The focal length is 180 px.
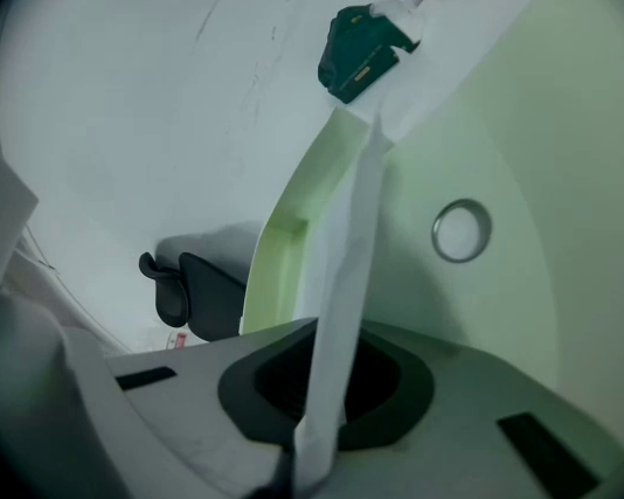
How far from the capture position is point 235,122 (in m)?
0.282

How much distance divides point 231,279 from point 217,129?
34.9cm

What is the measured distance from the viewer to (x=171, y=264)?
0.553 metres

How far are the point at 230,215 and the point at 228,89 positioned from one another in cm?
29.1

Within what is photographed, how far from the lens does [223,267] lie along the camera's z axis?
575 mm

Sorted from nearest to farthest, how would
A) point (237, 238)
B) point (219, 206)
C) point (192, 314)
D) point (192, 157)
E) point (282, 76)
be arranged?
point (282, 76) < point (192, 157) < point (219, 206) < point (237, 238) < point (192, 314)

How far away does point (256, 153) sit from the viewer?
0.332 metres

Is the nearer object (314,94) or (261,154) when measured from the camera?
(314,94)

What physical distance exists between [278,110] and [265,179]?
0.487ft

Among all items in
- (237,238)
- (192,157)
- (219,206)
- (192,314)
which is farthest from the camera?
(192,314)

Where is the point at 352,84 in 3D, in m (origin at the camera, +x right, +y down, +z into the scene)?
(0.053, -0.240, 0.191)

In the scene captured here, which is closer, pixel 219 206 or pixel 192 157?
pixel 192 157

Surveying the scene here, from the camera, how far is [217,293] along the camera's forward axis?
0.491m

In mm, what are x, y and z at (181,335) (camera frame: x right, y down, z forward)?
(-802, 536, 925)

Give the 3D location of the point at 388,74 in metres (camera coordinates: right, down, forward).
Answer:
(0.095, -0.228, 0.154)

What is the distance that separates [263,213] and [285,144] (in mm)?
182

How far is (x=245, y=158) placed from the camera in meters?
0.338

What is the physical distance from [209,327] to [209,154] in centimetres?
62.7

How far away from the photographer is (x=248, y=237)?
500 mm

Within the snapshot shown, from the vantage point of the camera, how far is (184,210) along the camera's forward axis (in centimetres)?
41.9

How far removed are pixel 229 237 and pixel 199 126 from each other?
29.9cm

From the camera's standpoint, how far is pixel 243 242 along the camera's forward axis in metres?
0.510

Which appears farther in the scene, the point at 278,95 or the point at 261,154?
the point at 261,154
